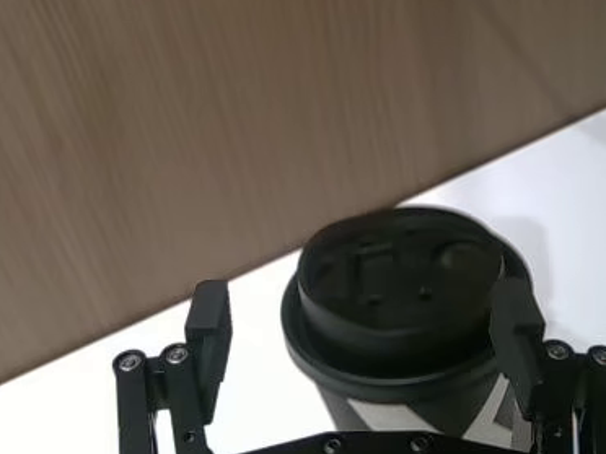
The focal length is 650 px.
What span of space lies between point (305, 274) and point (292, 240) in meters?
0.210

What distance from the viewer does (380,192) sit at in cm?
43.2

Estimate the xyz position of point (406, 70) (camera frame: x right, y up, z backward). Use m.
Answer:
(0.065, 0.098, -0.393)

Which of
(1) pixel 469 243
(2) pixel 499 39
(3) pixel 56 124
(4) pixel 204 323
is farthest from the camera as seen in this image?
(2) pixel 499 39

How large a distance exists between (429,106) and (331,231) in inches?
8.36

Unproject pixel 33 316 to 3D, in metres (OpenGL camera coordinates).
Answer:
(-0.154, -0.051, -0.383)

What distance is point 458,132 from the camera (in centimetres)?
43.4

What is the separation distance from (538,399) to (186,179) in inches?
10.77

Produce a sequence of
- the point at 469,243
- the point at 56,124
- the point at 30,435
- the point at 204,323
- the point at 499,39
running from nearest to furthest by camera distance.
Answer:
the point at 204,323, the point at 469,243, the point at 56,124, the point at 30,435, the point at 499,39

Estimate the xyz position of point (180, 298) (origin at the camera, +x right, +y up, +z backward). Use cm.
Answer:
(-7.7, -4.4, -41.7)

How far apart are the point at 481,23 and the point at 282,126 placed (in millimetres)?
147

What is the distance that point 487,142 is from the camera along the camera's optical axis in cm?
45.0

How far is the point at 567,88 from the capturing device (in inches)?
18.04

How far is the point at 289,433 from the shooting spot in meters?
0.331

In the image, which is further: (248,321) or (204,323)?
(248,321)

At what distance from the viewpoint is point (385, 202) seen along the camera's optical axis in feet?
1.435

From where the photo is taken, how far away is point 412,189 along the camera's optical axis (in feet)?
1.451

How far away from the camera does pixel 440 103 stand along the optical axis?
0.416 m

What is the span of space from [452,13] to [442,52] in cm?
2.5

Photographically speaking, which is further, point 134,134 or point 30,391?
point 30,391

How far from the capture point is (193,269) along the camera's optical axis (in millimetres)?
408

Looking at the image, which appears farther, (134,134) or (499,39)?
(499,39)

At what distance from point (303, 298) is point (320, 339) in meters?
0.014
